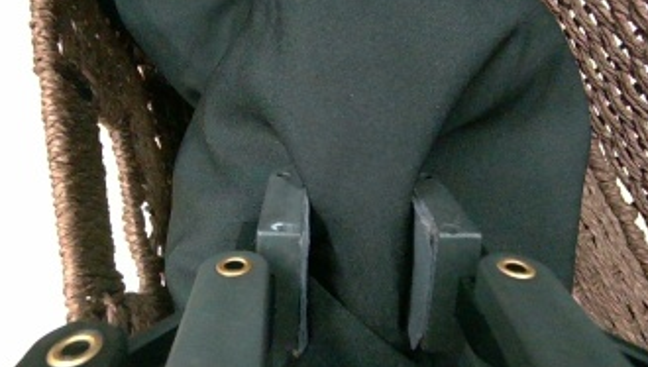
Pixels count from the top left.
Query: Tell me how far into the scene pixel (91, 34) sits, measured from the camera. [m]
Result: 0.19
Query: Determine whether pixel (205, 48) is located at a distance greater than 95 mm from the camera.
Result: Yes
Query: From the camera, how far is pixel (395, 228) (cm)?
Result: 8
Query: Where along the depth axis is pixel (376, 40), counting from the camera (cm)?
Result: 8
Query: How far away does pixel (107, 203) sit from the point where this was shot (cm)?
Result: 16
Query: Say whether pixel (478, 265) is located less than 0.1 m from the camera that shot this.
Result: Yes
